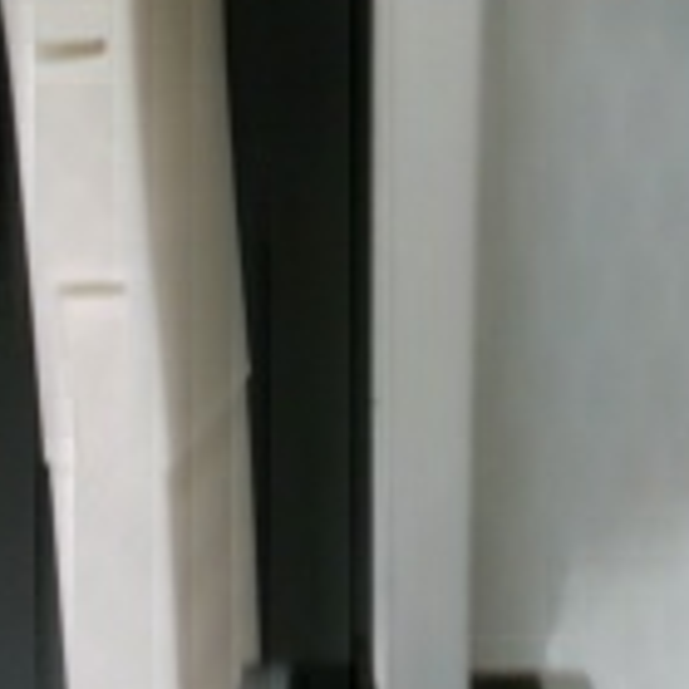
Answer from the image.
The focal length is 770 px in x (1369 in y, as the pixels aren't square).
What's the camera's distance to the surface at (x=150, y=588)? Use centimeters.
About 12.1 cm

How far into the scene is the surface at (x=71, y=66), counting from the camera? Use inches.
About 4.4 in

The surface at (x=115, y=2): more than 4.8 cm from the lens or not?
Yes

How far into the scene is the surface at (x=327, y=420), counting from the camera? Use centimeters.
About 13.8 cm

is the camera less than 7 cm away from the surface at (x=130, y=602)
No

